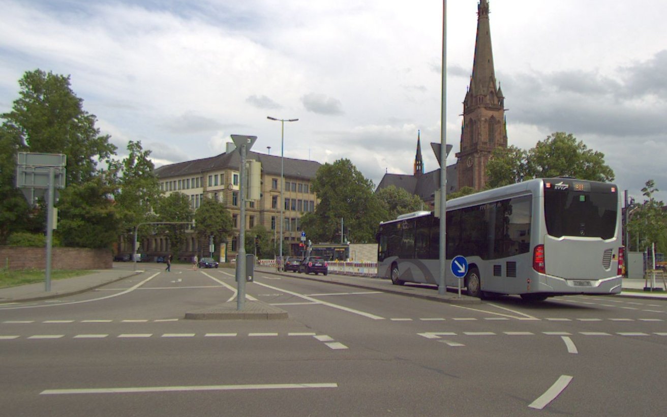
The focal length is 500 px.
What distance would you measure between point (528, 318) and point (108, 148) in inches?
2489

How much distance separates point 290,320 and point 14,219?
76.0 meters

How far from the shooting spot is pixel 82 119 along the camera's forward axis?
58431 millimetres

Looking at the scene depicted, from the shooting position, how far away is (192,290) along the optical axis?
60.1 feet

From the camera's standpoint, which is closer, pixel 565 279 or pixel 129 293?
pixel 565 279

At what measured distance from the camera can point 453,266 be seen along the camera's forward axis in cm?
1411

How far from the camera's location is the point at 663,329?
29.2 feet

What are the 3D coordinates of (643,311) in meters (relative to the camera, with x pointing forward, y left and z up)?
(11.47, -7.20, -2.30)

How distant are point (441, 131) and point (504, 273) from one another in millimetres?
4753

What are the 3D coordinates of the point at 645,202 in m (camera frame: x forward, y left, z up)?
(26.76, -16.77, 0.31)

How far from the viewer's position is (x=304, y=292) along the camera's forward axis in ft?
53.9

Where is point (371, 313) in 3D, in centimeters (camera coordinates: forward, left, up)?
(1057, -82, -214)

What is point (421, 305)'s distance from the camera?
11985 mm

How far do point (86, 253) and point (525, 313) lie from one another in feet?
178

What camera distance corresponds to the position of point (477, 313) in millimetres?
10603

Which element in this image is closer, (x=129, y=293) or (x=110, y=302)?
(x=110, y=302)

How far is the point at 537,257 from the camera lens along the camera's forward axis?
12.0m

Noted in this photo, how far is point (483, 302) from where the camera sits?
42.2ft

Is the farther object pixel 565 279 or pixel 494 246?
pixel 494 246

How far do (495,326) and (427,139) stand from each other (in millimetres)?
8118

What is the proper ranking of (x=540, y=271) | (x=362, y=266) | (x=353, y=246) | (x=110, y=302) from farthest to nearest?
(x=353, y=246), (x=362, y=266), (x=110, y=302), (x=540, y=271)

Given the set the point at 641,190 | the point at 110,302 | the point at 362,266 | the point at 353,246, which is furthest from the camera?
the point at 353,246

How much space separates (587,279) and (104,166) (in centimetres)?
6051
